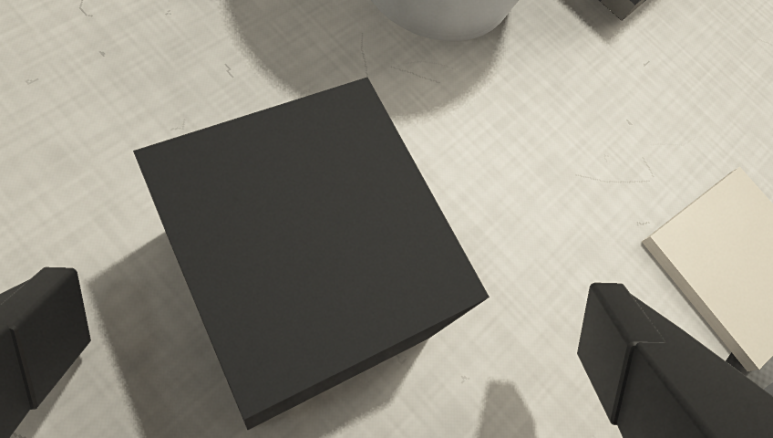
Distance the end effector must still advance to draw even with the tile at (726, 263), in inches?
Roughly 2.0 inches ahead of the tips.
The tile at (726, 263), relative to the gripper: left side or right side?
right
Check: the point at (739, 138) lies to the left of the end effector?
Nope
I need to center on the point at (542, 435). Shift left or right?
Confirmed: right.
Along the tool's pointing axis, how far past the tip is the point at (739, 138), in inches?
Estimated 3.6 inches.
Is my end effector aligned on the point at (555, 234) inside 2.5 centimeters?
Nope
